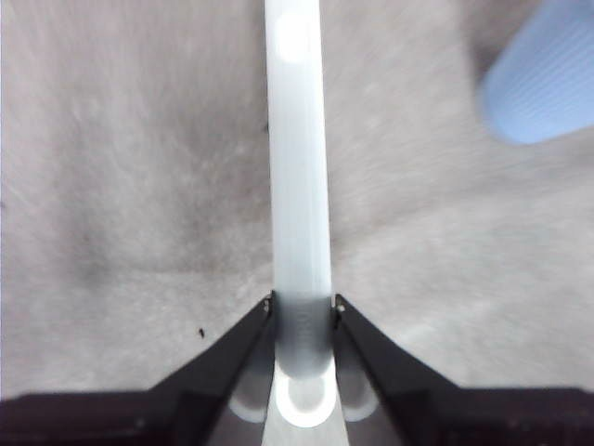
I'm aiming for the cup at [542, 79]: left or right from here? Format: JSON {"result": "right"}
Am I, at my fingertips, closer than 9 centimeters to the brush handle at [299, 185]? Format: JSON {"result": true}
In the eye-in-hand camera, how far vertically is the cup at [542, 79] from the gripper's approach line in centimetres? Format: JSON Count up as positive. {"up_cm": 6.5}
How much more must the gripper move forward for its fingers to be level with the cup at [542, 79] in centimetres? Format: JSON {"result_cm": 10.8}
